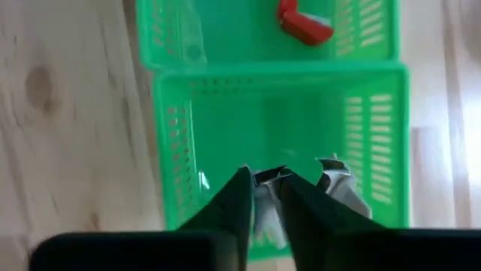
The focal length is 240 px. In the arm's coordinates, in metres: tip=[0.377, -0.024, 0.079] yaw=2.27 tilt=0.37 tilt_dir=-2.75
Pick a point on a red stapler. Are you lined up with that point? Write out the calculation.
Red stapler: at (304, 23)
Going straight down, the gripper lands at: (245, 158)
Offset right in the image: about 0.040 m
Offset up in the image: about 0.100 m
Image right, in the arm's axes = (cos(yaw), sin(yaw)) = (cos(2.27), sin(2.27)) = (-0.644, 0.765)
Image up, in the arm's axes = (-sin(yaw), cos(yaw)) = (-0.765, -0.644)
Move = offset right * image right + offset up * image up = 0.040 * (-0.644, 0.765) + 0.100 * (-0.765, -0.644) = (-0.102, -0.034) m
Target = tip + move = (0.377, -0.024) + (-0.102, -0.034) = (0.275, -0.058) m
Distance to move = sqrt((-0.102)^2 + (-0.034)^2) = 0.108 m
Lined up (within 0.02 m)? 0.108 >= 0.02, so no
